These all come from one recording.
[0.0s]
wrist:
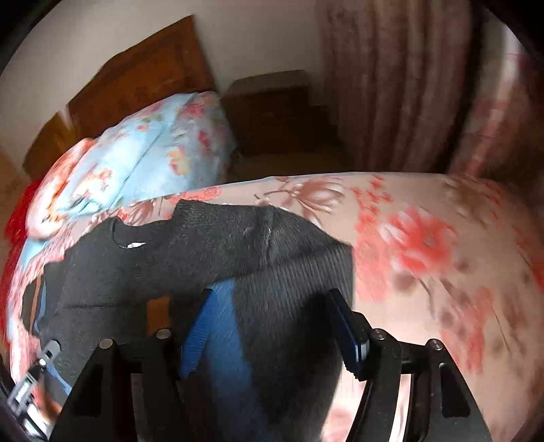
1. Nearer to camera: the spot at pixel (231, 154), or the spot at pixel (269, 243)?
The spot at pixel (269, 243).
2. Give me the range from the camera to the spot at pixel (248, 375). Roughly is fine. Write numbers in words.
Ten centimetres.
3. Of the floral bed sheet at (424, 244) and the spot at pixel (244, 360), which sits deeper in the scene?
The floral bed sheet at (424, 244).
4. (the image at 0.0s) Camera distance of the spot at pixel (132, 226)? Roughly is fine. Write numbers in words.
Twenty-one centimetres.
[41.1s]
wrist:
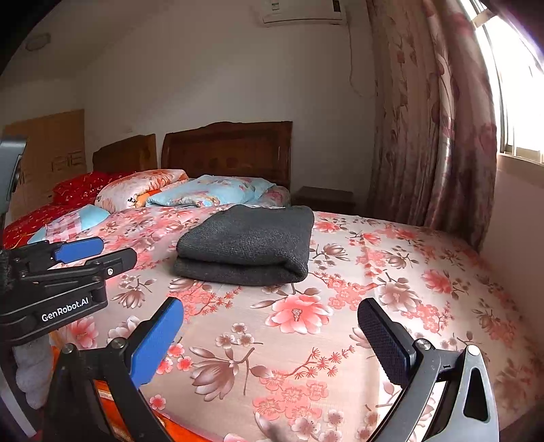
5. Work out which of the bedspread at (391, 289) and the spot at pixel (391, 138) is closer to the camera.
The bedspread at (391, 289).
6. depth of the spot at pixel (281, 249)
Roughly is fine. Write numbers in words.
Twenty-nine centimetres.
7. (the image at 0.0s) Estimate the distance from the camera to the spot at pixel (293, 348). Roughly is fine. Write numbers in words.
Ten centimetres.
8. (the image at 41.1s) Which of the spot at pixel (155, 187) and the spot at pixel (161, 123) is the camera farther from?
The spot at pixel (161, 123).
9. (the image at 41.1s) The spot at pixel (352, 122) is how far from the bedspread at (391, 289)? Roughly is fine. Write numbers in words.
One hundred sixty-nine centimetres.
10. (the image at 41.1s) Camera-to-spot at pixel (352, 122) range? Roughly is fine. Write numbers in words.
One hundred forty-nine centimetres.
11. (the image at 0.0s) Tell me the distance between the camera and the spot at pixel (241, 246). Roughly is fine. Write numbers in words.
Fifteen centimetres.
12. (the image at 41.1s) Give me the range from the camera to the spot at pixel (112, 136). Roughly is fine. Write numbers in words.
Two hundred twenty-seven centimetres.
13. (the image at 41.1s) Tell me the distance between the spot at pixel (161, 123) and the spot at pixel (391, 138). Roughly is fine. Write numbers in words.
Two hundred thirty-seven centimetres.
